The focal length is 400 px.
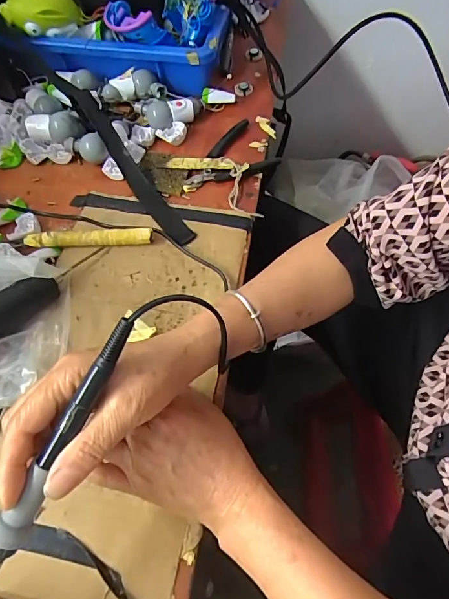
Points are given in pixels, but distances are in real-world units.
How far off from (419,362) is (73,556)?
529 mm

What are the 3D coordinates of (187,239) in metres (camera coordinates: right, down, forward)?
(-0.039, -0.065, 0.434)

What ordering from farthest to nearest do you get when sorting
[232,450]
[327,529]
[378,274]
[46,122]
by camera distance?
1. [327,529]
2. [46,122]
3. [378,274]
4. [232,450]

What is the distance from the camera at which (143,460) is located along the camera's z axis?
0.968 feet

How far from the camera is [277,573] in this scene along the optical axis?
27.3 centimetres

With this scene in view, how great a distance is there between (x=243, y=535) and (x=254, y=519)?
0.01 meters

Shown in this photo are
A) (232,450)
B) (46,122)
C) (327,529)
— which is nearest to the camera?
(232,450)

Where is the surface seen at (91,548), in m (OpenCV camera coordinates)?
(-0.097, 0.181, 0.312)

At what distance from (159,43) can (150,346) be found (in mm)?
405

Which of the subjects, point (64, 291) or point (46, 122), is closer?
point (64, 291)

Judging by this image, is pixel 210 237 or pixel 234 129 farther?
pixel 234 129

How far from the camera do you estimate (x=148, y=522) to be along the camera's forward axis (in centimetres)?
31.9

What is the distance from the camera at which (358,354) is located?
2.119ft

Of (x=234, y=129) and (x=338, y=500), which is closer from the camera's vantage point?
(x=234, y=129)

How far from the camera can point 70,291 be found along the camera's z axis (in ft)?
1.33

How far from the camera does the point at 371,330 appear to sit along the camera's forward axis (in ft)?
2.09

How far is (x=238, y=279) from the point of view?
415 millimetres

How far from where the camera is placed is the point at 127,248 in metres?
0.43

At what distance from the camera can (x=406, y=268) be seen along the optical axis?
1.144ft

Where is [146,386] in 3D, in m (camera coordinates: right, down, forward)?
(-0.047, 0.052, 0.252)

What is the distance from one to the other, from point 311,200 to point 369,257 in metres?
0.39

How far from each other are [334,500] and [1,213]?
2.694 ft

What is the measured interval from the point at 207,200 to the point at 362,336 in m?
0.34
